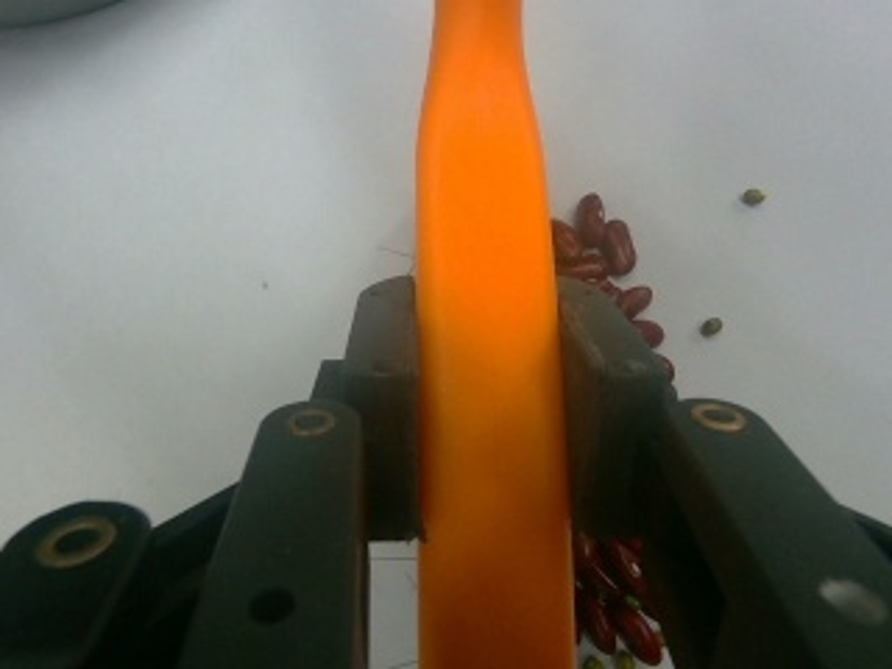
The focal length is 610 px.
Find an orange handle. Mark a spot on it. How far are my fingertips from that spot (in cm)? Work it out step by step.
Where the fingertips would meet: pixel (481, 381), depth ≈ 11.2 cm
Orange handle: pixel (494, 553), depth ≈ 8.0 cm
Ahead = object depth - fingertip depth = 8.0 - 11.2 = -3.2 cm
Right of the fingertips ≈ -0.1 cm
Down from the fingertips ≈ 2.1 cm
Straight-line distance = √(ahead² + right² + down²) = √((-3.2)² + (-0.1)² + 2.1²) = 3.8 cm
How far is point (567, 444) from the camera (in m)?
0.086
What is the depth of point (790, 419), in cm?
14.6
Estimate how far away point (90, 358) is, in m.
0.176
